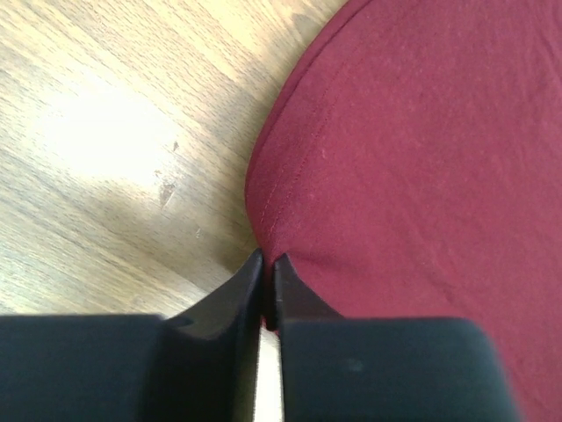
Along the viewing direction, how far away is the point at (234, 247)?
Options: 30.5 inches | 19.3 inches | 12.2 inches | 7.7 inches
7.7 inches
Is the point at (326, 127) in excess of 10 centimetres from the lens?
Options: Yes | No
Yes
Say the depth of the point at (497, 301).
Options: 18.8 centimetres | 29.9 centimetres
29.9 centimetres
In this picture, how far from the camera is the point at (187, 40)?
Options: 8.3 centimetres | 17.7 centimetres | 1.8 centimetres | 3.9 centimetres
17.7 centimetres
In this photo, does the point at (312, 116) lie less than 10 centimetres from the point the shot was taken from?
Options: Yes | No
No
